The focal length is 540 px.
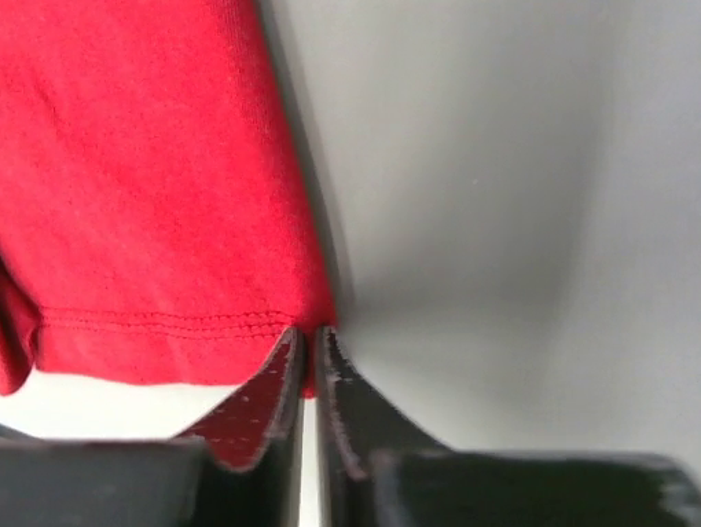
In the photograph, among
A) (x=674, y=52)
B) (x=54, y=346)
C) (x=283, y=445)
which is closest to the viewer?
(x=283, y=445)

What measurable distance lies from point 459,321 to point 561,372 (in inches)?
1.03

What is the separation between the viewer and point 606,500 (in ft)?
0.11

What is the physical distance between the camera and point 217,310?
15.7 cm

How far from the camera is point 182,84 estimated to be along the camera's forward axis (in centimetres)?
13.3

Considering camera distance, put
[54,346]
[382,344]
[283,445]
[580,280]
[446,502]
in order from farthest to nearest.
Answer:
[54,346] → [382,344] → [580,280] → [283,445] → [446,502]

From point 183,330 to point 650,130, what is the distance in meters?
0.13

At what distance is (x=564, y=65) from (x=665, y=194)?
32 mm

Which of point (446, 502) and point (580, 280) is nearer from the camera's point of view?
point (446, 502)

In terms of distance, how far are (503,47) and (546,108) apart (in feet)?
0.05

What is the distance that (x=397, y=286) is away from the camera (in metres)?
0.14

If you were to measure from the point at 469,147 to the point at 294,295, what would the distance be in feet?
0.20

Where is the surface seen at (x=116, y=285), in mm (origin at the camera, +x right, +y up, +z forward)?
(-77, -7, 173)

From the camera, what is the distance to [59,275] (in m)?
0.18

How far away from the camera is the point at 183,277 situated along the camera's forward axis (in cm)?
15.7

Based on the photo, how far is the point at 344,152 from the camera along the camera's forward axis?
0.421 feet

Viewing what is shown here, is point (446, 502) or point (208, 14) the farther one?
point (208, 14)

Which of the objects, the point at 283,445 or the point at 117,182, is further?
the point at 117,182

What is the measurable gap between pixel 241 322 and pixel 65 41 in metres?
0.09

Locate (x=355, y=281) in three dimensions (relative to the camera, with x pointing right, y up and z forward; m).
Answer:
(0.001, -0.005, 0.142)

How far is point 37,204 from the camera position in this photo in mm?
171

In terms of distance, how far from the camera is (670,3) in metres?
0.09

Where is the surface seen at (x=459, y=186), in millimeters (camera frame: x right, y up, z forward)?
(24, 17, 121)
